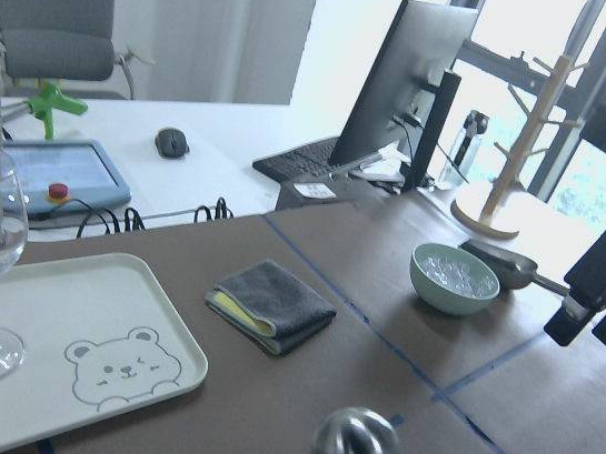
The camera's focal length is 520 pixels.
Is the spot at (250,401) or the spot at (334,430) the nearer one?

The spot at (334,430)

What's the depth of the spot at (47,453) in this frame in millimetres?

422 mm

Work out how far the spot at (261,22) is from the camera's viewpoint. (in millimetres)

2464 mm

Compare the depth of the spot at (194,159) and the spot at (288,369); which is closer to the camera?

The spot at (288,369)

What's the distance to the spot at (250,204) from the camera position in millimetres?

1079 mm

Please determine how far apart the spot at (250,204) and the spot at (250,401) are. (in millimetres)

602 mm

